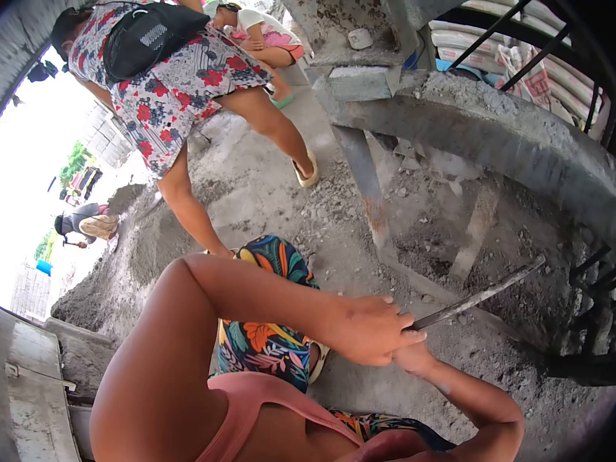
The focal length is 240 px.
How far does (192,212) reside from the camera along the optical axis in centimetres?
67.4

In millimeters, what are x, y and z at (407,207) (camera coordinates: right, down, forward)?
(351, -87, 784)

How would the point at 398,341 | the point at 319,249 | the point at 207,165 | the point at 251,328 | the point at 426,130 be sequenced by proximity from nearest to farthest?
the point at 426,130 → the point at 398,341 → the point at 251,328 → the point at 319,249 → the point at 207,165

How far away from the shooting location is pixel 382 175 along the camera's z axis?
547 millimetres

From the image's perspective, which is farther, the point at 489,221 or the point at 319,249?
the point at 319,249

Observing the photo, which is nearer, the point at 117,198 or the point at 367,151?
the point at 367,151

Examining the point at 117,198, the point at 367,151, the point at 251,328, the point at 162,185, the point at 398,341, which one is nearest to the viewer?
the point at 398,341

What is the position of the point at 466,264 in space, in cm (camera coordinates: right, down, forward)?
(39.9, 7.7, 49.3)

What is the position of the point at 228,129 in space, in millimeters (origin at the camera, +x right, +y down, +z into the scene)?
(-582, -778, 1597)

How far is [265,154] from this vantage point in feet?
3.948

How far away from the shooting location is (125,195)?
1004 millimetres

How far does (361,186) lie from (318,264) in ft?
1.396

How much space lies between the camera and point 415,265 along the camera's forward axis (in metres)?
0.612

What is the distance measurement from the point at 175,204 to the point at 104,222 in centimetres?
169.6

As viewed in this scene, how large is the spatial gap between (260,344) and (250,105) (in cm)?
54.1

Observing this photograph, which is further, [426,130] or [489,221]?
[489,221]

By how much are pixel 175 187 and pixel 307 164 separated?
1.659 feet

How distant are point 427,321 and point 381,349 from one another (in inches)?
4.25

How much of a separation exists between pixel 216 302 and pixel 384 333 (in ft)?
0.660

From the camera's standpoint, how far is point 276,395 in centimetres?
23.1

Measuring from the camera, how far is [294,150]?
76.2 centimetres

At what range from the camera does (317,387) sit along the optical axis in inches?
22.59

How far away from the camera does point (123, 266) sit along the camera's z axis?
1415mm
